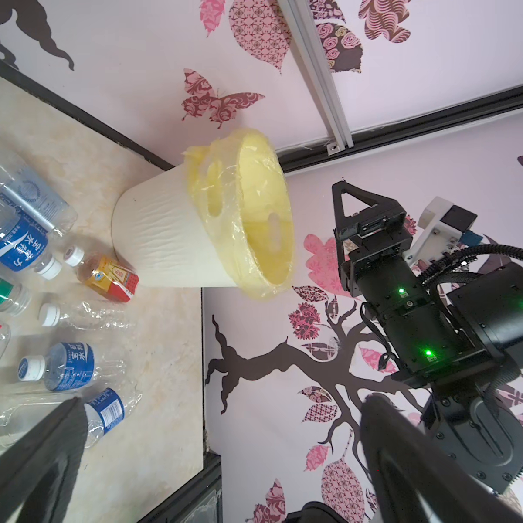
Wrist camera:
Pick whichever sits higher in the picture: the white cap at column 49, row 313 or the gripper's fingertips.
In the picture, the white cap at column 49, row 313 appears higher than the gripper's fingertips.
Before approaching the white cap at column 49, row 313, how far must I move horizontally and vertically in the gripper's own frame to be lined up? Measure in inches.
You'd move 10.0 in to the left and 7.4 in down.
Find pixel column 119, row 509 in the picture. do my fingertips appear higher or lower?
In the picture, the fingertips appear higher than pixel column 119, row 509.
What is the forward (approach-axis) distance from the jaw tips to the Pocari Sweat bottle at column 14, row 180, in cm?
33.4 cm along the approach axis.
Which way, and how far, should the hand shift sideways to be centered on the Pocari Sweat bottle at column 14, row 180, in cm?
My estimate is 27.5 cm to the left.
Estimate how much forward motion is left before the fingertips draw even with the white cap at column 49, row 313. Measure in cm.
Something like 29.2 cm.
